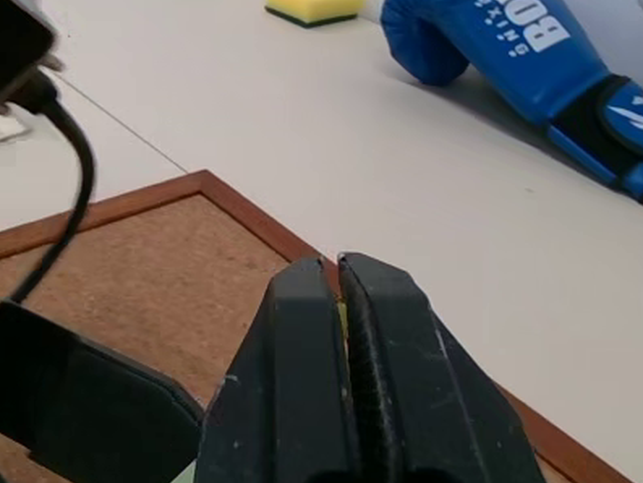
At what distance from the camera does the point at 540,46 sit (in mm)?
528

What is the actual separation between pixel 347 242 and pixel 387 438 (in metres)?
0.32

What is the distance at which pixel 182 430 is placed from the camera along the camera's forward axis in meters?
0.14

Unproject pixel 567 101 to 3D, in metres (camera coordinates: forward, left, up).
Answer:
(0.514, -0.194, 0.111)

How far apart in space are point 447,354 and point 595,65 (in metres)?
0.53

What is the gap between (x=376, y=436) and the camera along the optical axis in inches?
2.54

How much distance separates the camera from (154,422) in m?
0.14

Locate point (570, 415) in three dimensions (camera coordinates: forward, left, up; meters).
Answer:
(0.291, -0.109, -0.076)

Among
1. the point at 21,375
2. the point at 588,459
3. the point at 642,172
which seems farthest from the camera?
the point at 642,172

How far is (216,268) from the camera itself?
31.8cm

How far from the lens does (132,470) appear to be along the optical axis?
137 millimetres

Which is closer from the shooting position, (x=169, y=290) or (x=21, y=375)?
(x=21, y=375)

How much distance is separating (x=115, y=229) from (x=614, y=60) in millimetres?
494

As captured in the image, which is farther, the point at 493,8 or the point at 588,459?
the point at 493,8

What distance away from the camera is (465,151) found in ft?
1.64

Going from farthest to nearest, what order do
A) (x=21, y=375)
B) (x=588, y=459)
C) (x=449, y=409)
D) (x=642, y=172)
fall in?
(x=642, y=172)
(x=588, y=459)
(x=21, y=375)
(x=449, y=409)

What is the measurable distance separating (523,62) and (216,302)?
1.170 ft

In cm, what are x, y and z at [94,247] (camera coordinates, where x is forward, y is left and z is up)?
(31.4, 11.4, -0.3)

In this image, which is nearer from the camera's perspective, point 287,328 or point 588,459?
point 287,328

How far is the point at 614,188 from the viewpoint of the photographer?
49.3 cm

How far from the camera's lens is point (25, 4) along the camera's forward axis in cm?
12.0

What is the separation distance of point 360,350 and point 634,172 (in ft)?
1.55

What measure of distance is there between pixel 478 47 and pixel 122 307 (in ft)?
1.26
